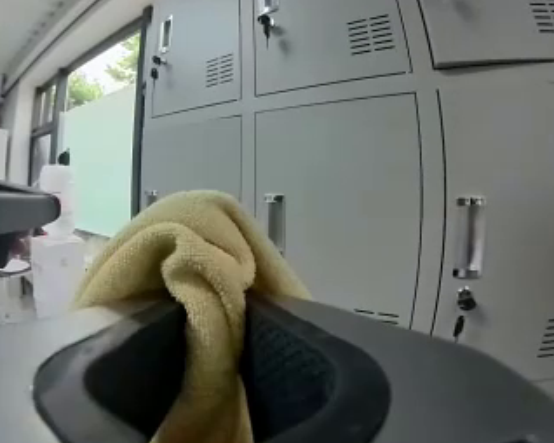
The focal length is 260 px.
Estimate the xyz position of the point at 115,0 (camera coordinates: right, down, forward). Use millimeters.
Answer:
(-1134, -1592, 1245)

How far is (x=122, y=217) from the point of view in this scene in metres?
1.847

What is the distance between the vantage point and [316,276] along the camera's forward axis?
44.1cm

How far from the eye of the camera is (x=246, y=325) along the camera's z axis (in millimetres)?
103

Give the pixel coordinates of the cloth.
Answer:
(190,309)

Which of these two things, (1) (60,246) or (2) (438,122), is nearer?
(2) (438,122)

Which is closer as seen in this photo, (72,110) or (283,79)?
(283,79)

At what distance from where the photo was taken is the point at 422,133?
35.0cm

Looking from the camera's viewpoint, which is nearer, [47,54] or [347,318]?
[347,318]

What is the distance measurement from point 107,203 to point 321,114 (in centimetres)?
213.8

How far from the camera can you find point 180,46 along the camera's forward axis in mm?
496

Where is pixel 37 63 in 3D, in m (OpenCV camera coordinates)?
(-2.793, -1.759, 1.906)

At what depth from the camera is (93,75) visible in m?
1.939

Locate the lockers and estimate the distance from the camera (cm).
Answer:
(354, 119), 38.4 cm

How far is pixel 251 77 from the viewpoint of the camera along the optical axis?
440 millimetres

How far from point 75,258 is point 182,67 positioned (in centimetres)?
160.5

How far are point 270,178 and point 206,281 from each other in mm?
369

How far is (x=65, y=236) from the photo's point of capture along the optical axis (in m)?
1.419

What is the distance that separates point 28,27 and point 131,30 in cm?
151.4
